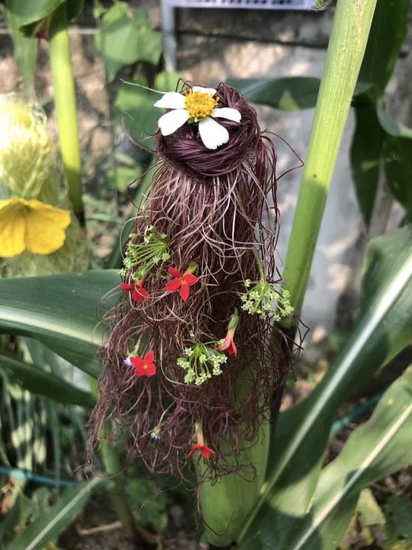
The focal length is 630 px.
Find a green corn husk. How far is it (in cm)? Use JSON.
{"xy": [234, 485], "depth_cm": 33.3}
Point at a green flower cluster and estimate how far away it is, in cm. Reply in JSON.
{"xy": [201, 361], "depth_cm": 25.4}
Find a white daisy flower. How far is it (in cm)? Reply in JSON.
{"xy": [196, 113], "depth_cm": 22.8}
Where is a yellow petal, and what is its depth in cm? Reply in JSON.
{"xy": [45, 227], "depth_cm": 34.8}
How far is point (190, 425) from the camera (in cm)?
30.4
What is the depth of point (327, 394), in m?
0.379
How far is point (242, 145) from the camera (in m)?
0.234
